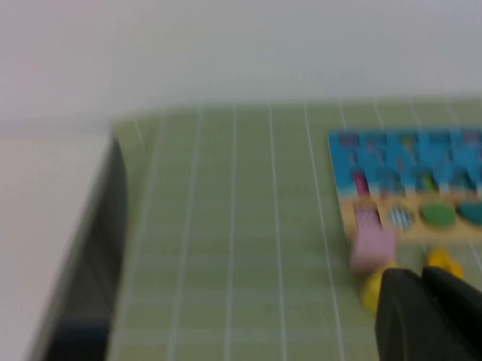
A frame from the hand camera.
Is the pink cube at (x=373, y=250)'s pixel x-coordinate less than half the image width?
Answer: No.
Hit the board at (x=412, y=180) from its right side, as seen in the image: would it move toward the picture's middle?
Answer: Yes.
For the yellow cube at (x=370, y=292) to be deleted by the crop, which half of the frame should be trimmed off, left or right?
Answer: Right.
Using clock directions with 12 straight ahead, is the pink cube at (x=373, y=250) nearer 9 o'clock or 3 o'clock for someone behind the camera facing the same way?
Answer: 3 o'clock.
